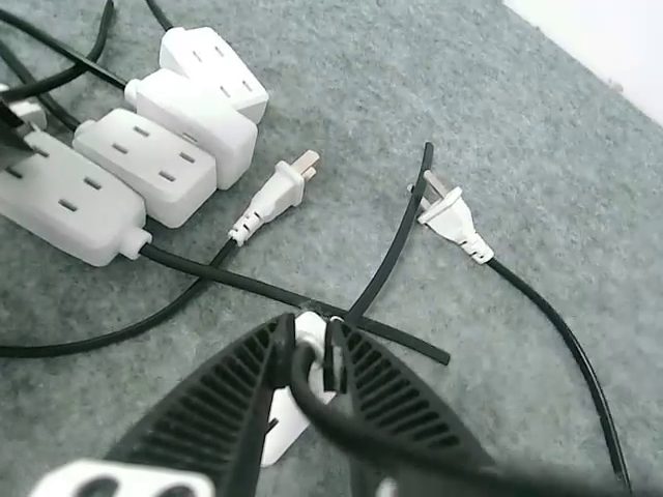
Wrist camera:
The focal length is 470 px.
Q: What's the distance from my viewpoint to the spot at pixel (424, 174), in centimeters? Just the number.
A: 25.7
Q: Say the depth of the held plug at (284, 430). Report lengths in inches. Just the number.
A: 6.9
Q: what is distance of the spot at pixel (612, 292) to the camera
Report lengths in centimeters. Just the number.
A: 27.4
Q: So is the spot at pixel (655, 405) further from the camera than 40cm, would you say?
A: nope
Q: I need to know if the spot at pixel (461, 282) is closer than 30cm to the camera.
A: yep
